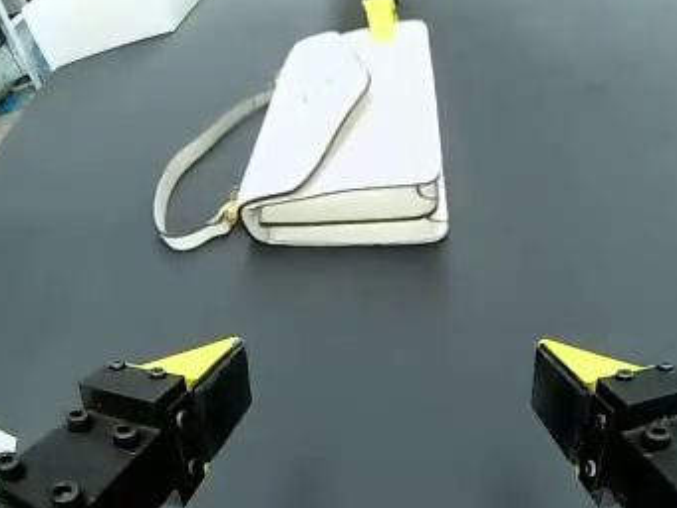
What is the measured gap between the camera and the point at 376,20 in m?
0.329

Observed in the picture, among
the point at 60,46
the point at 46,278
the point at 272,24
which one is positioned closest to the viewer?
the point at 46,278

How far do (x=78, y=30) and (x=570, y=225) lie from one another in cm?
76.5

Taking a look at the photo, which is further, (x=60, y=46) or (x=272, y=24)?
(x=60, y=46)

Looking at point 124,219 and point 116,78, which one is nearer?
point 124,219

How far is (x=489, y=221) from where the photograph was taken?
0.923 ft

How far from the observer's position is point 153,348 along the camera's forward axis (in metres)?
0.272

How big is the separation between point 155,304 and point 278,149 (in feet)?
0.478

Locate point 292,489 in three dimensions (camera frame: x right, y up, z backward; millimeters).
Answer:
(-29, -133, -209)

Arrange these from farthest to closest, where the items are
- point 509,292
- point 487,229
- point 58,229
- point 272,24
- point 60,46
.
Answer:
point 60,46 > point 272,24 > point 58,229 > point 487,229 > point 509,292

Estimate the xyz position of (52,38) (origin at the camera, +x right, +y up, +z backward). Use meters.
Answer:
(-0.532, 0.357, -0.552)

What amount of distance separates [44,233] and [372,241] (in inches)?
13.43

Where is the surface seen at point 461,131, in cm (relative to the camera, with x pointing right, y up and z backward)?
(10.4, 10.3, -33.5)

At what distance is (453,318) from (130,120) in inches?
16.58

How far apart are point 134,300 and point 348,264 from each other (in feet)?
0.551

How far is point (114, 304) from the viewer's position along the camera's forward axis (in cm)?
29.8

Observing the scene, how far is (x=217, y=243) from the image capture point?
0.314 metres

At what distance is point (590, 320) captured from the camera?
22.7 centimetres

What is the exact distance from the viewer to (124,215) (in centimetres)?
35.1

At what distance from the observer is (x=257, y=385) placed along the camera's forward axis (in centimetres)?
24.7

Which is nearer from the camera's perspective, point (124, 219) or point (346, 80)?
point (346, 80)

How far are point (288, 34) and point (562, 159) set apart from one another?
37.5 cm

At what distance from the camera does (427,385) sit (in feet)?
0.753
